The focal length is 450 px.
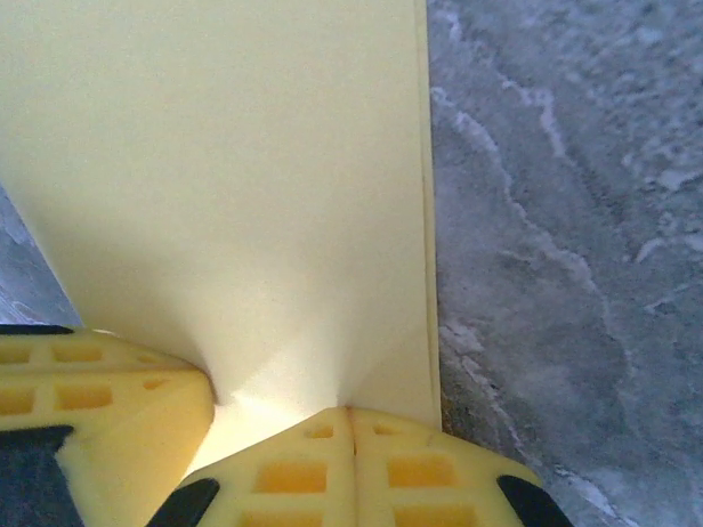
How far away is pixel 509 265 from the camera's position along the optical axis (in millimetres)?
60

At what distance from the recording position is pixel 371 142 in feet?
0.201

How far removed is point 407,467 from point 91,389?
0.225 ft

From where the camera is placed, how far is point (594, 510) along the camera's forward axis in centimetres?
7.3

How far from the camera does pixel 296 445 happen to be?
7.4cm

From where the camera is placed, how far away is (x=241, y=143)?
0.236 feet

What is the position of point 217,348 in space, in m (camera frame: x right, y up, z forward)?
(-0.031, -0.020, 0.103)

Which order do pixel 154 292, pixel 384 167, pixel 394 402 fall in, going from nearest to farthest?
pixel 384 167
pixel 394 402
pixel 154 292

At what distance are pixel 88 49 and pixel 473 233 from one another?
7.4 centimetres

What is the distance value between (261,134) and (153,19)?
25 mm

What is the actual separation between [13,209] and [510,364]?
12.9cm

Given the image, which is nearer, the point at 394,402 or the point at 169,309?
the point at 394,402

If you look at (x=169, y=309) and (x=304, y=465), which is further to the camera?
(x=169, y=309)

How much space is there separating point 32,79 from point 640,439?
0.410 ft

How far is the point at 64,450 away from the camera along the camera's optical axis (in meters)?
0.075

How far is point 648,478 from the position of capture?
0.065 meters

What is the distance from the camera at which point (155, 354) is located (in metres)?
0.114

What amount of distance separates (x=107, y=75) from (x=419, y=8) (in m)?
0.059

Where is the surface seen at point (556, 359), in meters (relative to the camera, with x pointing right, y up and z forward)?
(0.029, -0.014, 0.064)

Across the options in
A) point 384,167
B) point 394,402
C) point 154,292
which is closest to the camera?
point 384,167

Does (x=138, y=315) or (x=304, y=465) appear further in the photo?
(x=138, y=315)

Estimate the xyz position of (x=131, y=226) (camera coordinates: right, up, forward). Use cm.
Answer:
(-4.7, 0.8, 9.6)

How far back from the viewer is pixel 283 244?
0.256 ft
